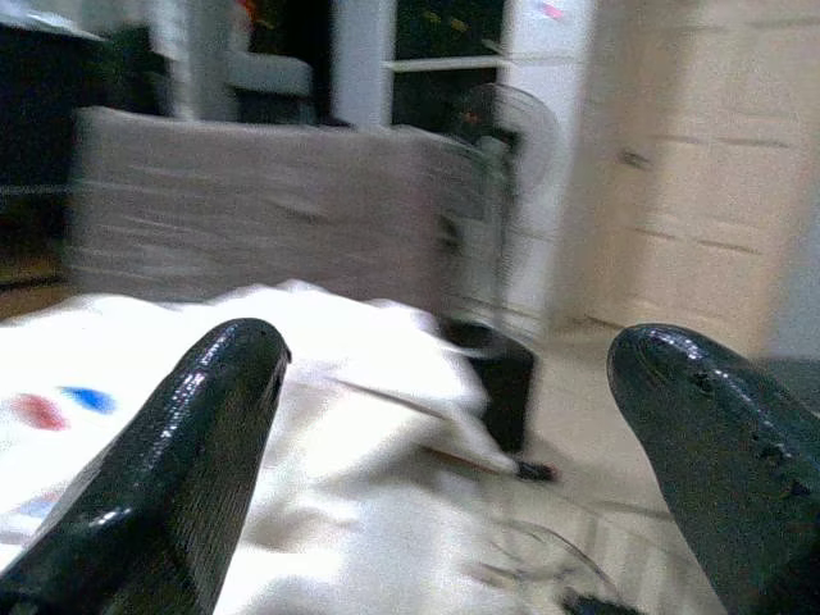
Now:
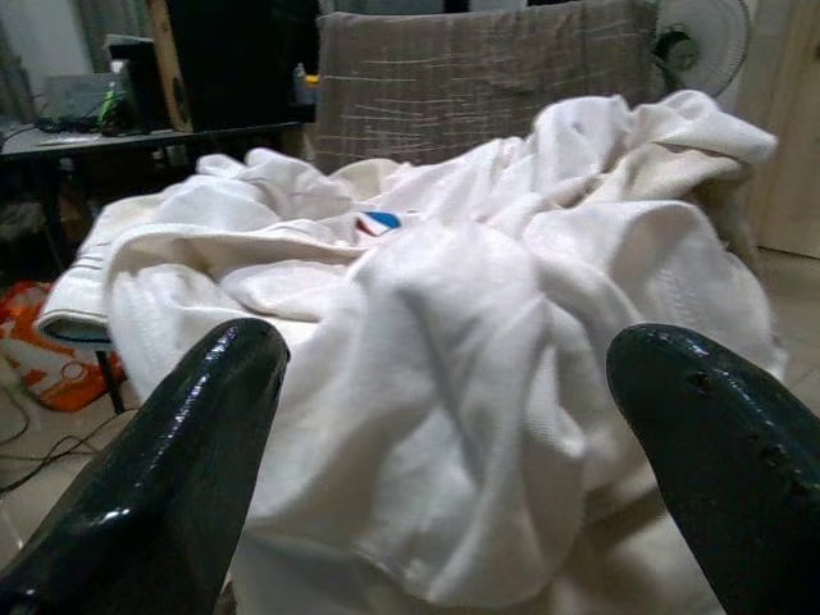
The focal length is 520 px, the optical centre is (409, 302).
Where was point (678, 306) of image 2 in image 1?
out of view
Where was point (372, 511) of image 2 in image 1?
out of view
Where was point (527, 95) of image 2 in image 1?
[316, 220]
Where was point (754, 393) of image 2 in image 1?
on the gripper
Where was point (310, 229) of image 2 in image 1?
out of view
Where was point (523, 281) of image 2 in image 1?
out of view
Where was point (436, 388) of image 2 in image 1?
out of view
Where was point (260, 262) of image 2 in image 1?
out of view
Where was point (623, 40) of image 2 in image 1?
[414, 177]
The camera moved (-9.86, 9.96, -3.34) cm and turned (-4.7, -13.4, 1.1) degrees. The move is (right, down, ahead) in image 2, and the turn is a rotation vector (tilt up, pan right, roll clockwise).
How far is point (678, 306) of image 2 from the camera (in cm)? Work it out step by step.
Same point in image 1: out of view, so can't triangulate
Depth: about 14.1 cm
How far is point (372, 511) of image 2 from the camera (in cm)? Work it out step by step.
Same point in image 1: out of view, so can't triangulate
Depth: about 15.7 cm
